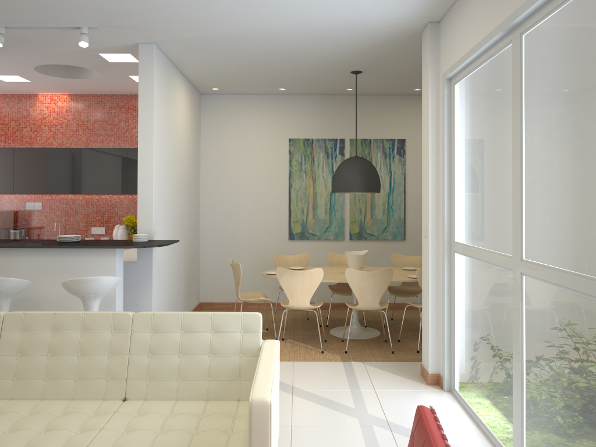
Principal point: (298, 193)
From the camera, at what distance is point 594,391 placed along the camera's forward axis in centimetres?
227

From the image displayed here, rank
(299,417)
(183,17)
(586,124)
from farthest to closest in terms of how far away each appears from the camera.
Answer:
(183,17) > (299,417) > (586,124)

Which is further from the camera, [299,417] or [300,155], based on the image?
[300,155]

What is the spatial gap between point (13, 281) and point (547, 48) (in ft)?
13.3

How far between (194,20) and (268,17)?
0.66 m

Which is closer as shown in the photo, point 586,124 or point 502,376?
point 586,124

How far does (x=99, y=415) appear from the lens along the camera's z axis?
2796mm

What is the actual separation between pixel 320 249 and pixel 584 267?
540cm

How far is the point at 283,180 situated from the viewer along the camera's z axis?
7662 mm

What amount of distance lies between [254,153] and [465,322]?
4.43 m

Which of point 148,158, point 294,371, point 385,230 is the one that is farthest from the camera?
point 385,230

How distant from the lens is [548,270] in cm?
267

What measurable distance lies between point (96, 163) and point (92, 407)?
16.4ft

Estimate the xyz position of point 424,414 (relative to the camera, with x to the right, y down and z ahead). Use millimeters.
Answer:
(471, 828, 1925)

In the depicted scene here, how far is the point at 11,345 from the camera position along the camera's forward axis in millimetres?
3073

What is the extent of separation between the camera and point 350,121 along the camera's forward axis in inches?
302

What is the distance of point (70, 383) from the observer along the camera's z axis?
119 inches

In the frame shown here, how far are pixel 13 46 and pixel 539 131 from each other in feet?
16.7

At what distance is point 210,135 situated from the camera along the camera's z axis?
767 cm

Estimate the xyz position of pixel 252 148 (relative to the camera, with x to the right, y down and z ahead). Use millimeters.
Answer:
(-671, -669, 7669)

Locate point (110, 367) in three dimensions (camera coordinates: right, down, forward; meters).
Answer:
(-1.10, 1.03, 3.04)

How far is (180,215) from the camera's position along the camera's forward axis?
21.0ft

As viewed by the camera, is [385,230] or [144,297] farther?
[385,230]
